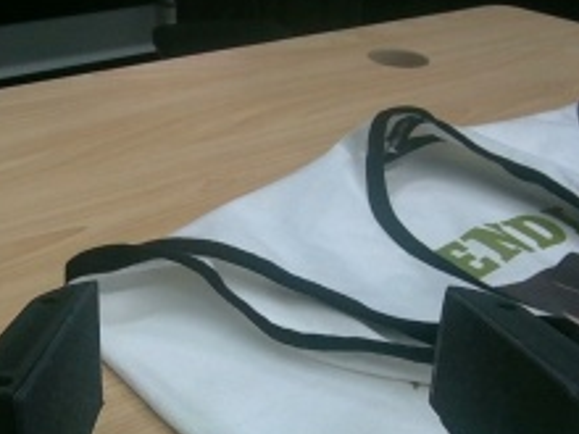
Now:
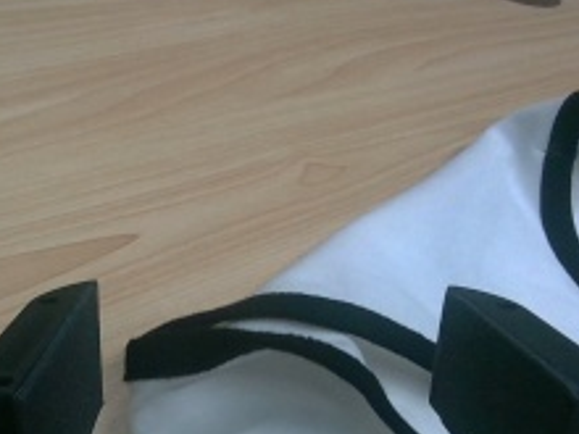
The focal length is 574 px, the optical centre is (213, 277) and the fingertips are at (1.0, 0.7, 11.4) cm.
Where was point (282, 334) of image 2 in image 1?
[165, 252]
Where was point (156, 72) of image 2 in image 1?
[107, 134]
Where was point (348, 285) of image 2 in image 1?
[215, 234]
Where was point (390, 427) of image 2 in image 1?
[235, 306]
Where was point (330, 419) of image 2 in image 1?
[197, 302]
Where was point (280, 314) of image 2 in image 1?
[165, 246]
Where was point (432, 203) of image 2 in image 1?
[285, 189]
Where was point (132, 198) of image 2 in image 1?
[84, 207]
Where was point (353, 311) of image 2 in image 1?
[209, 240]
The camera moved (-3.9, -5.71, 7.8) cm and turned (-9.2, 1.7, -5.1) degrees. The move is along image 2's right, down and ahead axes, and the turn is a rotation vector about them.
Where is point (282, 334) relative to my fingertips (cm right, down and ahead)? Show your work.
In image 1: (165, 252)
Lens distortion: small
Without the rotation = (165, 252) rotated by (9.2, -1.7, 5.1) degrees = (153, 153)
Shift in y = 153 - 334 = -181 px
Pixels from centre = 153 - 277 = -124 px
Depth = (focal length * move down - pixels from centre * move ahead) / shift = (574 * (-5.71) - (-124) * 7.8) / (-181) = (-3277.54 - (-967.2)) / (-181) = -2310.34 / (-181) = 12.8 cm
Right of the camera = (x - centre x) * depth / focal length = (282 - 213) * 12.8 / 574 = 1.5 cm
Down from the camera = (y - centre y) * depth / focal length = (334 - 277) * 12.8 / 574 = 1.3 cm
From the fingertips = (right, down, depth) - fingertips = (1.5, 1.3, 12.8) - (1.0, 0.7, 11.4) = (0.5, 0.6, 1.4) cm
Between the fingers? maybe
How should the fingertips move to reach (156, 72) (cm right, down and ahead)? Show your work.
In image 1: (107, 134)
Lens distortion: small
Without the rotation = (107, 134) rotated by (9.2, -1.7, 5.1) degrees = (101, 20)
Shift in x = 101 - 156 = -55 px
Pixels from centre = 101 - 213 = -112 px
Depth = (focal length * move right - pixels from centre * move ahead) / shift = (574 * (-3.9) - (-112) * 7.8) / (-55) = (-2238.6 - (-873.6)) / (-55) = -1365 / (-55) = 24.8 cm
Right of the camera = (x - centre x) * depth / focal length = (156 - 213) * 24.8 / 574 = -2.5 cm
Down from the camera = (y - centre y) * depth / focal length = (72 - 277) * 24.8 / 574 = -8.9 cm
From the fingertips = (right, down, depth) - fingertips = (-2.5, -8.9, 24.8) - (1.0, 0.7, 11.4) = (-3.5, -9.6, 13.4) cm
Between the fingers? no
